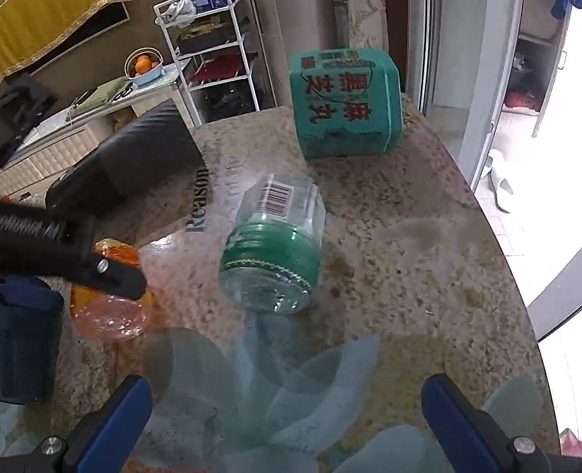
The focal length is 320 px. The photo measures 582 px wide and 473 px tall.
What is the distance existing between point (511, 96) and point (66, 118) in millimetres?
2389

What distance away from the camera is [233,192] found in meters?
0.307

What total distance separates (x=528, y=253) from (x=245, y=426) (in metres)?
1.288

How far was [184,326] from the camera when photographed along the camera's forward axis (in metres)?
0.229

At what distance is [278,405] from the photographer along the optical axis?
0.185 m

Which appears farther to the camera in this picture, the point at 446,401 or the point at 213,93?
the point at 213,93

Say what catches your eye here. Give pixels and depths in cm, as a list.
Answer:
- round speckled table [390, 267]: 23.3 cm

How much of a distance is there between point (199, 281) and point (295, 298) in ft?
0.315

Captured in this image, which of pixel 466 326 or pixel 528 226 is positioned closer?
pixel 466 326

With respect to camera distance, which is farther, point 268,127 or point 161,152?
point 268,127

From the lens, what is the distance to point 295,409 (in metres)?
0.182

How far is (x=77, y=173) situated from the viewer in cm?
27.4

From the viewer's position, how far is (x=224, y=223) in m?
0.285

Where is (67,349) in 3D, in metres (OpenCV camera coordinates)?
(-0.208, 0.096, 0.232)

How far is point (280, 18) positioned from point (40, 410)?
4.751 ft

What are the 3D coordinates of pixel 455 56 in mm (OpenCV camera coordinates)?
(715, -830, 1133)

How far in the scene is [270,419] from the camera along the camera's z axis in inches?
7.09

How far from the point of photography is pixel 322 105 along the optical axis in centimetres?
24.9
